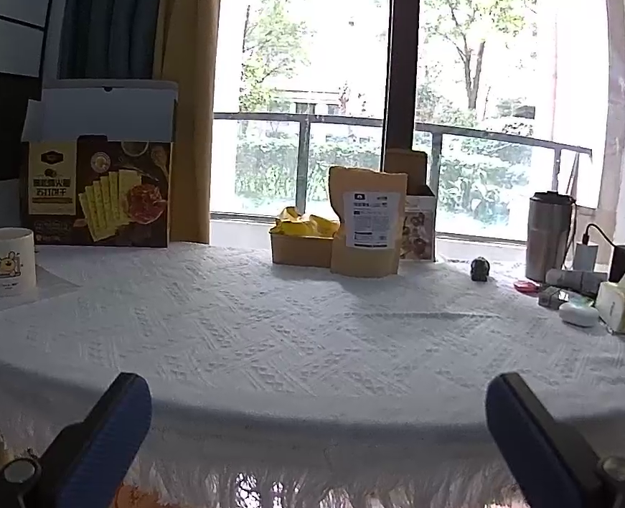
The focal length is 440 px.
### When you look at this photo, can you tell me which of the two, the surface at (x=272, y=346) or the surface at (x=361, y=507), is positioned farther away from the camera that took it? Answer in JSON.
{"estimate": "surface at (x=272, y=346)"}

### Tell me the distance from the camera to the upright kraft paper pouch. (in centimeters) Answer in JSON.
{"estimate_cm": 74.9}

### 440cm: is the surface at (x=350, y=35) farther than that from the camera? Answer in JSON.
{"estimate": false}

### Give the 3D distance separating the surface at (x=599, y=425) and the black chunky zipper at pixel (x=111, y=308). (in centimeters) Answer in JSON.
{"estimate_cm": null}

